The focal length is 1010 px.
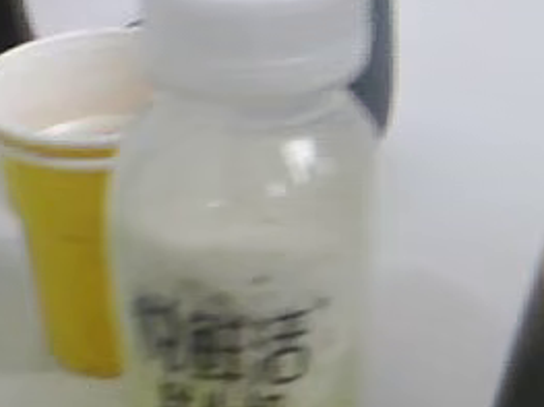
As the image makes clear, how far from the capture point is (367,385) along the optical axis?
29.5 cm

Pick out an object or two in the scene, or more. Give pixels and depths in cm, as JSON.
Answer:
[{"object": "yellow paper cup", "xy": [61, 197], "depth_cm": 26.0}]

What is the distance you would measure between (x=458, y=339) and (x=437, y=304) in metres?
0.018

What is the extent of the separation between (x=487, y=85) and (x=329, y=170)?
0.996 feet

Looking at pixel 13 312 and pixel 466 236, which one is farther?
pixel 466 236

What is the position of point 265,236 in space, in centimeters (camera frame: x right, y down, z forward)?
(-0.1, 0.6, 17.8)

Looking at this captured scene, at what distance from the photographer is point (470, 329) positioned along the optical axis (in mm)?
320

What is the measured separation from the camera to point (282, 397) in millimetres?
193

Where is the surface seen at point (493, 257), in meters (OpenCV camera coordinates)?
(0.074, 0.018, 0.355)

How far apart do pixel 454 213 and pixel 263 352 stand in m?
0.206

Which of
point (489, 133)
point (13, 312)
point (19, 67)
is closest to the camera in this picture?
point (19, 67)

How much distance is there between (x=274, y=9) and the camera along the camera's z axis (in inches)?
6.45

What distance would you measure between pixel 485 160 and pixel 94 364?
0.192 meters

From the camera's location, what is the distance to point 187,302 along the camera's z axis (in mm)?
182

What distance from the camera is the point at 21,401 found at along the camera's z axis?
0.284 metres

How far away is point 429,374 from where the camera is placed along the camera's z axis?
30.1 cm

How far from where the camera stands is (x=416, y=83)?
474mm
